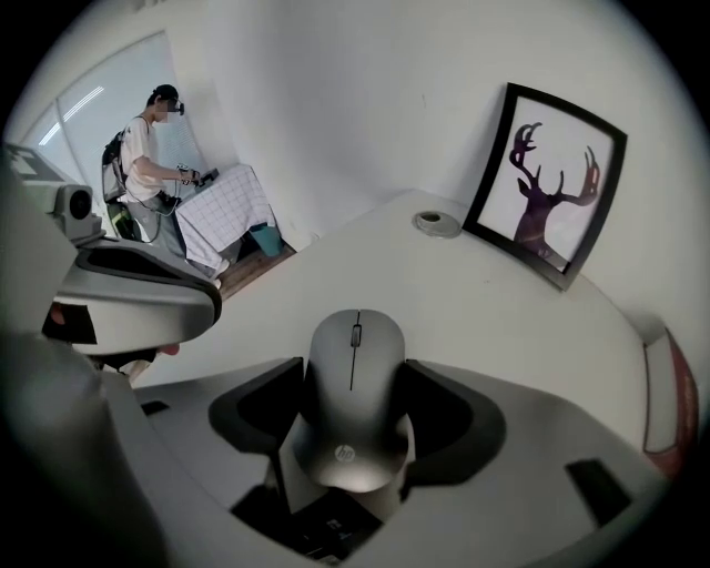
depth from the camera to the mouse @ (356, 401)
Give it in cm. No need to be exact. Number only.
8
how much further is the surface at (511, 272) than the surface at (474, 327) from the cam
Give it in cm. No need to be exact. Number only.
3
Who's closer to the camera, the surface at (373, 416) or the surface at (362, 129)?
surface at (373, 416)
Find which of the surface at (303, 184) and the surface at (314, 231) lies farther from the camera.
surface at (314, 231)
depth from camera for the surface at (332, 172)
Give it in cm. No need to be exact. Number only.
42
